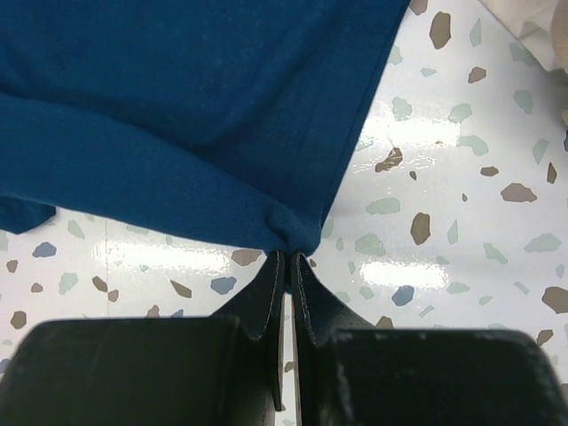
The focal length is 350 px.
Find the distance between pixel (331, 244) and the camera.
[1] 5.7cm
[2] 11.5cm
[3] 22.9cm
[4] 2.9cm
3
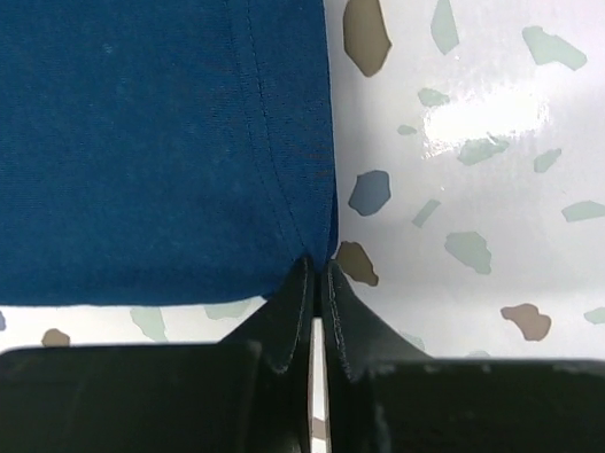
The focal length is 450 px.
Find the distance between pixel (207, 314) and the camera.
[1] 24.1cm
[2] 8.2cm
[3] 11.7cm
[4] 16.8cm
4
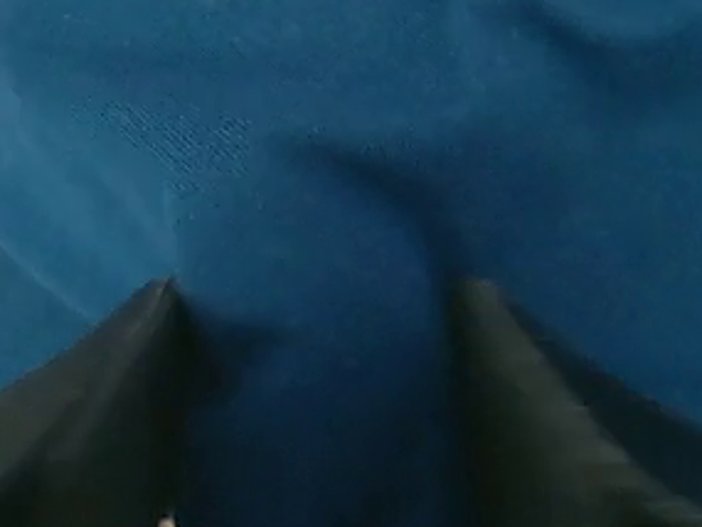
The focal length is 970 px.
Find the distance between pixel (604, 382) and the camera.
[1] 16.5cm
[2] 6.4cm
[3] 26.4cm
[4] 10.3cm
4
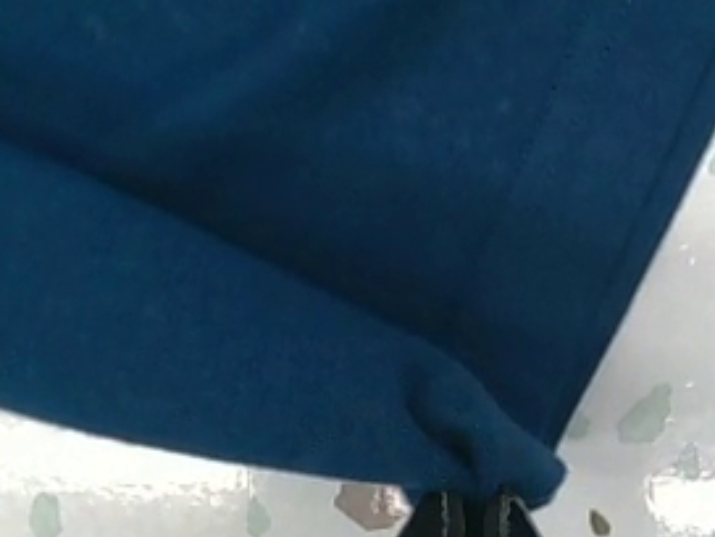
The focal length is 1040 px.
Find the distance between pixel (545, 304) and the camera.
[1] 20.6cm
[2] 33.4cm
1
